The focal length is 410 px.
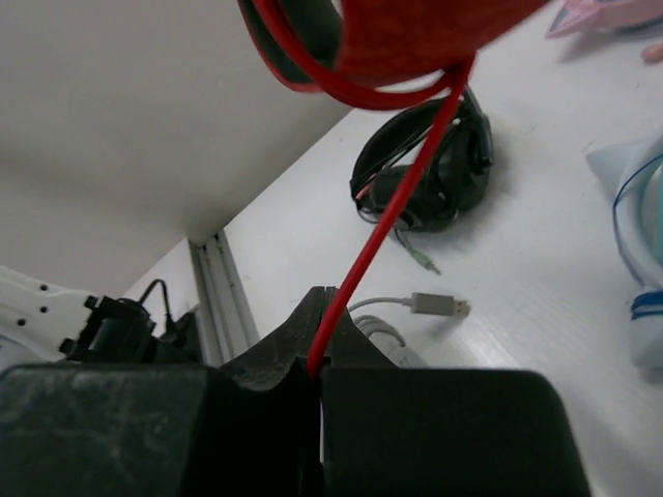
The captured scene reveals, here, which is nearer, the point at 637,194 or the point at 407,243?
the point at 637,194

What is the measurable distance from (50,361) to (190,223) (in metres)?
0.363

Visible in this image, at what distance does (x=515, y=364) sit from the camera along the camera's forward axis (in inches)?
11.75

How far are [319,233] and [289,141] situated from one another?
0.251 meters

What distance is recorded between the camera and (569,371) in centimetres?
27.6

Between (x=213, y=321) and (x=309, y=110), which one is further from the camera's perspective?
(x=309, y=110)

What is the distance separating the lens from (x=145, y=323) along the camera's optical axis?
44.2 cm

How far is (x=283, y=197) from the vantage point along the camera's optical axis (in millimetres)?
631

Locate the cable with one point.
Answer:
[399,198]

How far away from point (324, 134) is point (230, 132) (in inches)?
6.43

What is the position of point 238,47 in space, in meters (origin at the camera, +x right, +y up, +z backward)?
(-0.153, 0.298, -0.605)

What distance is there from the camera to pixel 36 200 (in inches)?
23.73

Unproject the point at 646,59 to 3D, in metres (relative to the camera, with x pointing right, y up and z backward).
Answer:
(0.291, 0.177, -0.382)

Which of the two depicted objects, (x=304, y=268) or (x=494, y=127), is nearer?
(x=494, y=127)

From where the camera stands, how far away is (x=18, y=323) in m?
0.362

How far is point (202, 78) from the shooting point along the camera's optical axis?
607 mm

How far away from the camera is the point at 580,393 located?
265 mm

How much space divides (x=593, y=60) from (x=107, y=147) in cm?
64.5
